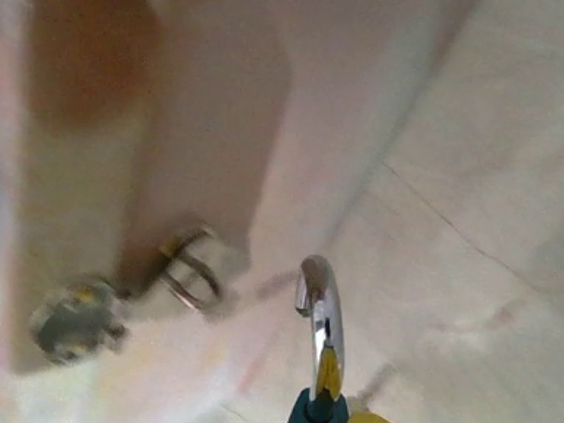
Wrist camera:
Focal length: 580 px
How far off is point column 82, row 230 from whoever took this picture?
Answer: 0.080 m
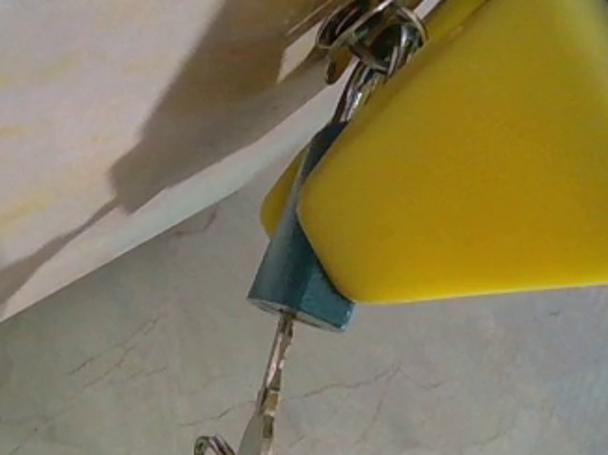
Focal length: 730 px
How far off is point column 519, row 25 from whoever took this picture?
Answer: 0.073 m
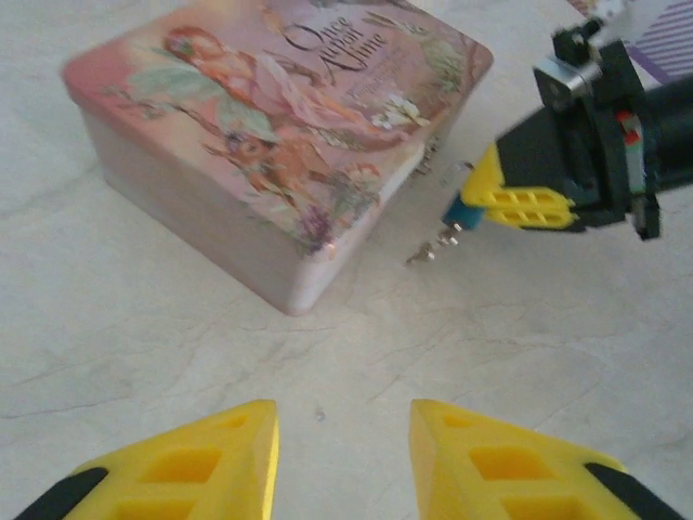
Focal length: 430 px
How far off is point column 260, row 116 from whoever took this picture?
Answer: 0.234 m
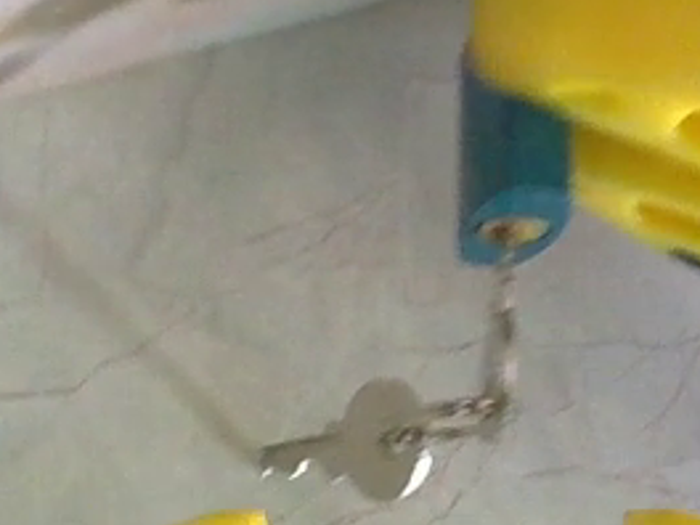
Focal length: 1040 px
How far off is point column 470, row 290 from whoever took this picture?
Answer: 0.184 m
